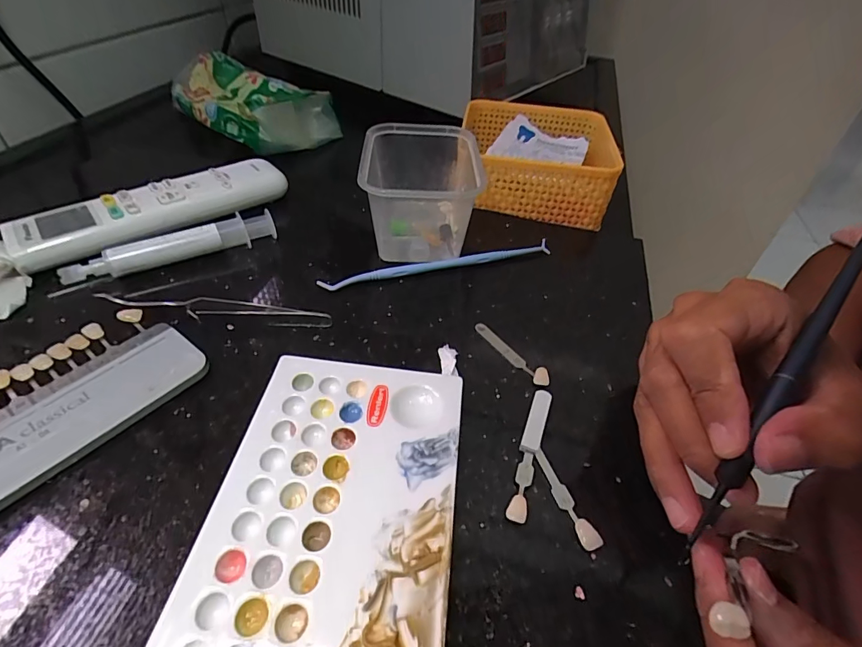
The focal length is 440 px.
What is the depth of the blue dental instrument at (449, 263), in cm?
29.8
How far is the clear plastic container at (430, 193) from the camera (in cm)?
31.4
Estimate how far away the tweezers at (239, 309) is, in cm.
25.1
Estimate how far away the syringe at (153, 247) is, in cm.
28.4
